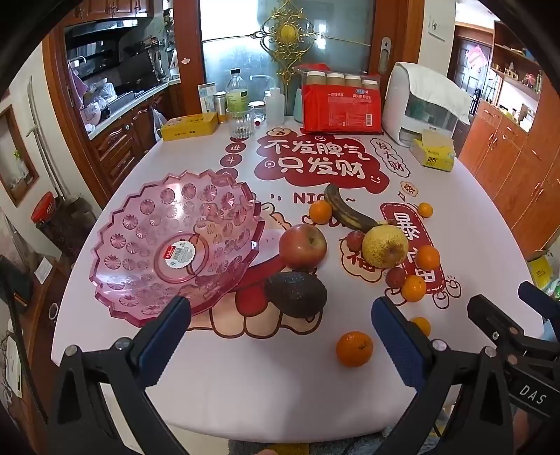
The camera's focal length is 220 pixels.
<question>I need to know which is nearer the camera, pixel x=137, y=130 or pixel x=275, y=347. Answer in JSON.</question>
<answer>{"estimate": "pixel x=275, y=347"}</answer>
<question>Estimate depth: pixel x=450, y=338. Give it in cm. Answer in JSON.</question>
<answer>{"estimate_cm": 22.8}</answer>
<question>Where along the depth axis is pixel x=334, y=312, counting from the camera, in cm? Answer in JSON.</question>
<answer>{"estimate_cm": 27.2}</answer>
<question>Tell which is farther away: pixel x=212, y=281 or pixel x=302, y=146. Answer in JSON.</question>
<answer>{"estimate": "pixel x=302, y=146"}</answer>
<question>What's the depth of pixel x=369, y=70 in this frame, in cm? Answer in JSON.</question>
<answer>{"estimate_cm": 55.4}</answer>
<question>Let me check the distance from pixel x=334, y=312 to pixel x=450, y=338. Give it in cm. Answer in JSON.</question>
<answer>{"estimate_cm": 20.8}</answer>
